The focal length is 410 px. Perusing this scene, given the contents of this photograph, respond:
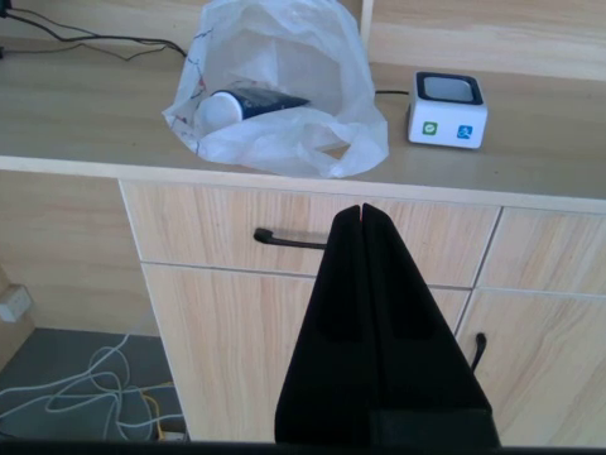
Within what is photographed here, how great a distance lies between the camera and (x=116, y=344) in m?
1.43

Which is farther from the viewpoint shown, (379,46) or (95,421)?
(95,421)

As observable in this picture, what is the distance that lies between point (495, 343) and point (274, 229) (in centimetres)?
37.1

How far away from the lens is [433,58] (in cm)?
82.4

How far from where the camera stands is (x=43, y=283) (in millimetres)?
1365

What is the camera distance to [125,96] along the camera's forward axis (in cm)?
67.3

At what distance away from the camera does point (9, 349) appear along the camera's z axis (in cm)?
139.8

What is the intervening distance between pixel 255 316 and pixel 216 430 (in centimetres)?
34.0

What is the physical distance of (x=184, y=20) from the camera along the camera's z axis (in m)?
0.84

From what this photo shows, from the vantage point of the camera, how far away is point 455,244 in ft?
1.65

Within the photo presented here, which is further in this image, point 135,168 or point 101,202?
point 101,202

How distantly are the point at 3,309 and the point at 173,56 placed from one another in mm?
989

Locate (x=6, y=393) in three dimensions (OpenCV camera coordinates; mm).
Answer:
(-878, 497, 1319)

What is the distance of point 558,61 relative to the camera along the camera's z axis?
797mm

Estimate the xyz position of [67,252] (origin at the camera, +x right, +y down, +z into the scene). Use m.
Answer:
(-0.673, 0.074, 1.270)

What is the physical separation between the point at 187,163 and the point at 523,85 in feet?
2.12

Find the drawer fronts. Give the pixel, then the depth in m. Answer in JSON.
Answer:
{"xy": [306, 234], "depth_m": 0.521}

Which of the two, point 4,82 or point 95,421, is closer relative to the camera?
point 4,82
